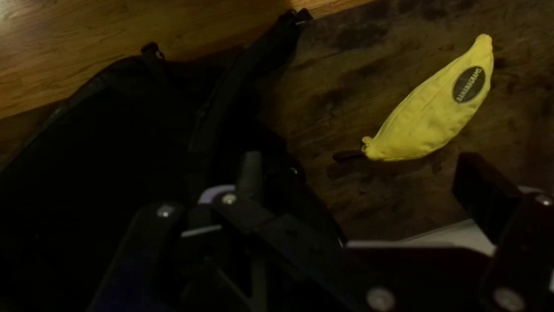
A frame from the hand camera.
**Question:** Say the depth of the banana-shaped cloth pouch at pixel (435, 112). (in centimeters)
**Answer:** 45

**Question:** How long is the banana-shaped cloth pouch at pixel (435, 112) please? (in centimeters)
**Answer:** 19

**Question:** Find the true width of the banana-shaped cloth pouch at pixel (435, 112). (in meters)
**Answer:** 0.08

